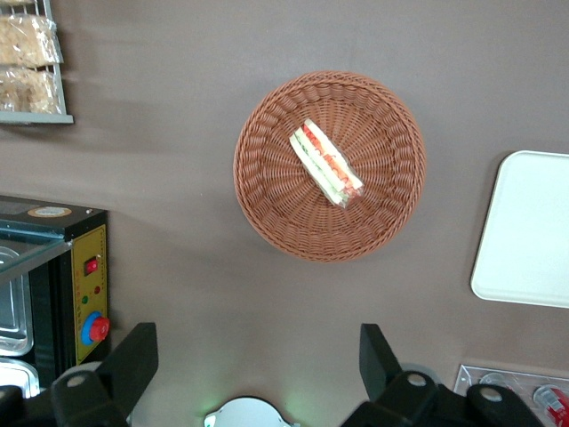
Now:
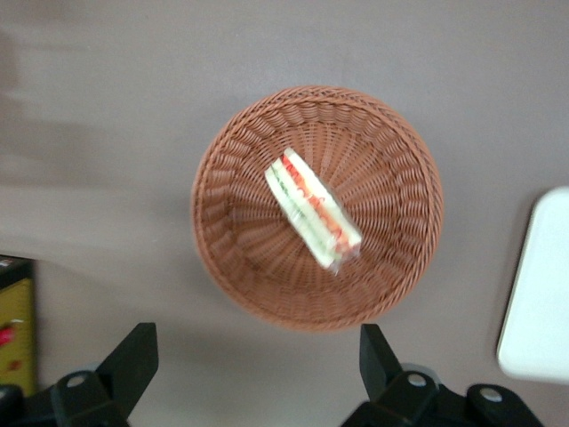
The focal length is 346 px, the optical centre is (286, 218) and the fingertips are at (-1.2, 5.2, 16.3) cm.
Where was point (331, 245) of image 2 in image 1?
[340, 188]
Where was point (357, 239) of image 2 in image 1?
[360, 184]
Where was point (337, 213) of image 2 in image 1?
[345, 165]
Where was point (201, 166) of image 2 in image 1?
[242, 133]
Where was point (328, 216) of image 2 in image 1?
[338, 168]
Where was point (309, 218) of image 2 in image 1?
[324, 170]
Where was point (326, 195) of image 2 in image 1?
[337, 153]
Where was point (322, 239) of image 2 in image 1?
[333, 185]
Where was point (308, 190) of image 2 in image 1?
[323, 150]
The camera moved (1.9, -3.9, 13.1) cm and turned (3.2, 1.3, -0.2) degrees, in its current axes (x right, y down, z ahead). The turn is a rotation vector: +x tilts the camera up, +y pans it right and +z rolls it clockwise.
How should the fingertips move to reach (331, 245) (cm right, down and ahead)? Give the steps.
In image 1: (340, 188)
Lens distortion: small
Corrected for the turn = (340, 188) rotated by (-3.2, -1.3, 0.2) degrees = (332, 208)
Disparity in y = 208 - 245 = -37 px
Pixels from centre = 208 - 218 = -10 px
Depth = (focal length × move down - pixels from centre × move ahead) / disparity = (346 × (-3.9) - (-10) × 13.1) / (-37) = (-1349.4 - (-131)) / (-37) = -1218.4 / (-37) = 32.9 cm
Right of the camera = (x - centre x) × depth / focal length = (331 - 286) × 32.9 / 346 = 4.3 cm
Down from the camera = (y - centre y) × depth / focal length = (245 - 218) × 32.9 / 346 = 2.6 cm
Offset = (right, down, depth) - fingertips = (4.3, 2.6, 32.9) - (-1.2, 5.2, 16.3) = (5.5, -2.6, 16.6) cm
Between the fingers? no
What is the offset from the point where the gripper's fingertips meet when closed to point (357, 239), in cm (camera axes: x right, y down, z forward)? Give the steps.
In image 1: (360, 184)
Lens distortion: small
Corrected for the turn = (360, 184) rotated by (-3.2, -1.3, 0.2) degrees = (352, 204)
Disparity in y = 204 - 239 = -35 px
Pixels from centre = 204 - 218 = -14 px
Depth = (focal length × move down - pixels from centre × move ahead) / disparity = (346 × (-3.9) - (-14) × 13.1) / (-35) = (-1349.4 - (-183.4)) / (-35) = -1166 / (-35) = 33.3 cm
Right of the camera = (x - centre x) × depth / focal length = (357 - 286) × 33.3 / 346 = 6.8 cm
Down from the camera = (y - centre y) × depth / focal length = (239 - 218) × 33.3 / 346 = 2.0 cm
Offset = (right, down, depth) - fingertips = (6.8, 2.0, 33.3) - (-1.2, 5.2, 16.3) = (8.0, -3.2, 17.0) cm
Between the fingers? no
